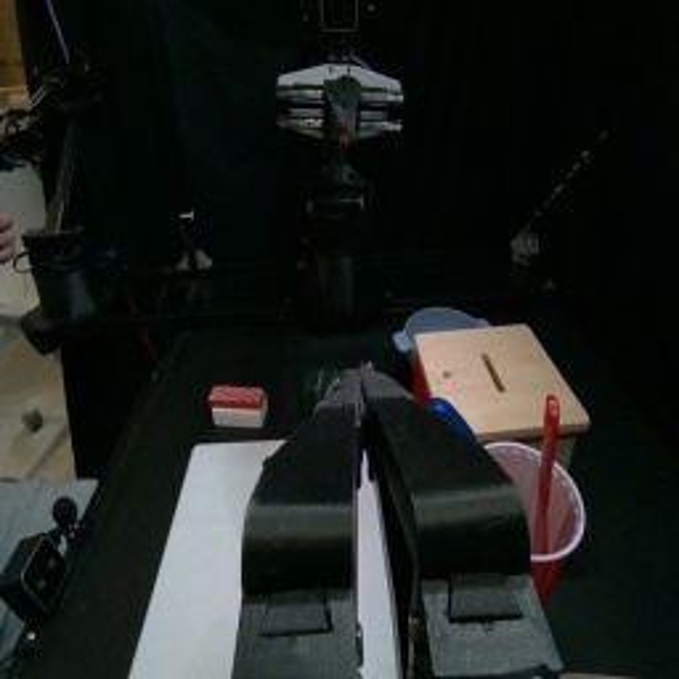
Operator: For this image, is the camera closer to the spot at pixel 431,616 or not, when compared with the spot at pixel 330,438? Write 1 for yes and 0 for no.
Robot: 1
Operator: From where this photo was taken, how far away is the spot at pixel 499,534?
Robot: approximately 72 millimetres
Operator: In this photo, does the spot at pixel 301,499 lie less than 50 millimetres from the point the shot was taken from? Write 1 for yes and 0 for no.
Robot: 0
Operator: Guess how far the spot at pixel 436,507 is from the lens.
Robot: approximately 74 millimetres
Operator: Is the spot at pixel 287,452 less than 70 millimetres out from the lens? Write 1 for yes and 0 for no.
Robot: 0
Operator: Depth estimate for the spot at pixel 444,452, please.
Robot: approximately 88 millimetres
